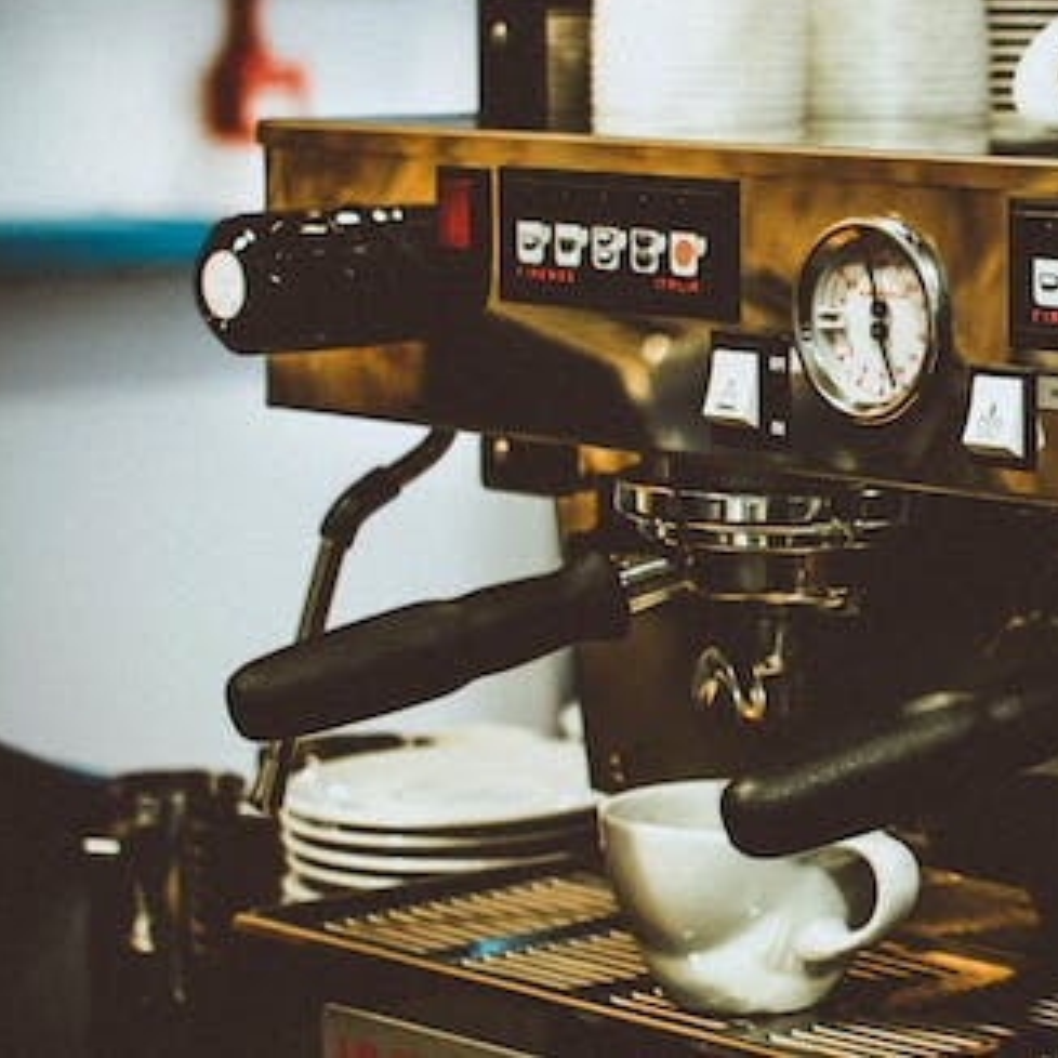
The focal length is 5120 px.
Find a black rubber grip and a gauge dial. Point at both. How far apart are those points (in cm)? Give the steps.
Black rubber grip: pixel (939, 751), depth ~ 152.4 cm
Gauge dial: pixel (871, 319), depth ~ 160.8 cm
Gap in the image plane ~ 13.1 cm
Depth gap = 160.8 - 152.4 = 8.4 cm
Straight-line distance = sqrt(gap in the image plane**2 + depth gap**2) = sqrt(13.1**2 + 8.4**2) = 15.6 cm
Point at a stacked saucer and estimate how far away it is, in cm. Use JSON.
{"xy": [433, 812], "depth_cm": 192.1}
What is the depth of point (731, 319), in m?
1.650
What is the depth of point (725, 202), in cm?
164.9
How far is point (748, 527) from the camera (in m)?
1.690
